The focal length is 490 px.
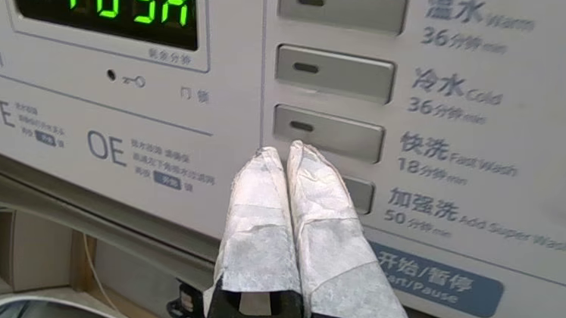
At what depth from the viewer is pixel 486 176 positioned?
0.406 feet

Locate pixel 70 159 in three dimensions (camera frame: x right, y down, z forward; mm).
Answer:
(-83, 0, 184)

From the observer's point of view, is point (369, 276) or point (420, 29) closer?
point (369, 276)

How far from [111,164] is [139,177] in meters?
0.01

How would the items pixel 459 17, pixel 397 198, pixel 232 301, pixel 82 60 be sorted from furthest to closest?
pixel 82 60
pixel 397 198
pixel 459 17
pixel 232 301

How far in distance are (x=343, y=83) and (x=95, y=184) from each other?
10.7 centimetres

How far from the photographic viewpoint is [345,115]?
132 millimetres

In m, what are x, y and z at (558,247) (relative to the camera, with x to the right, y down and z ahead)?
(0.067, 0.022, 0.124)

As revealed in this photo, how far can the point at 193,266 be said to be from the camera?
173mm

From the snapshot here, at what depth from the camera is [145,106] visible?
15.8 cm

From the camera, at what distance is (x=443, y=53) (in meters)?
0.12

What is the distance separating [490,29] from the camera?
0.361 feet

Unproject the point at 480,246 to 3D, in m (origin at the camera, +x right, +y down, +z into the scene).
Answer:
(0.052, 0.023, 0.132)

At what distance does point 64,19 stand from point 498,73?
0.13m

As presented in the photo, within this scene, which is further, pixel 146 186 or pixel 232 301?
pixel 146 186

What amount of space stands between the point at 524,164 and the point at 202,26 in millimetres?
90

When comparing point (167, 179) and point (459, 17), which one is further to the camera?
point (167, 179)

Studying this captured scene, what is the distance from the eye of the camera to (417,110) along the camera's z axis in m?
0.12

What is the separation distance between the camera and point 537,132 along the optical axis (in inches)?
4.52

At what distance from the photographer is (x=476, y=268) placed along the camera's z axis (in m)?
0.14

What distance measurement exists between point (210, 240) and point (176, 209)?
1.7cm

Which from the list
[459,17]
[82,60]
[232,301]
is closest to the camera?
[232,301]

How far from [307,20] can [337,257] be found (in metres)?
0.06
